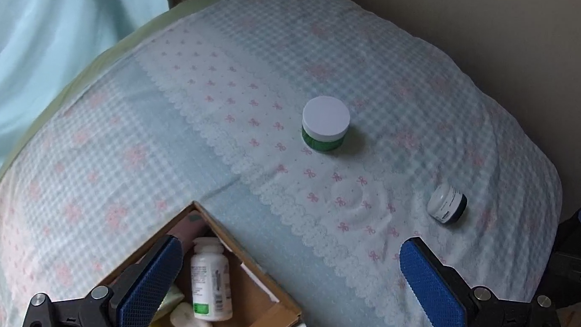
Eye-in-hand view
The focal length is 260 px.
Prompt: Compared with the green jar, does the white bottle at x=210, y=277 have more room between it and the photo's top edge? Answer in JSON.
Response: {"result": "yes"}

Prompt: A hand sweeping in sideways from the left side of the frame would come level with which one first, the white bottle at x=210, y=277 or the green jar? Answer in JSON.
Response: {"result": "the white bottle"}

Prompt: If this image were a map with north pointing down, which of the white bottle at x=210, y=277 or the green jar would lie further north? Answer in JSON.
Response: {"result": "the white bottle"}

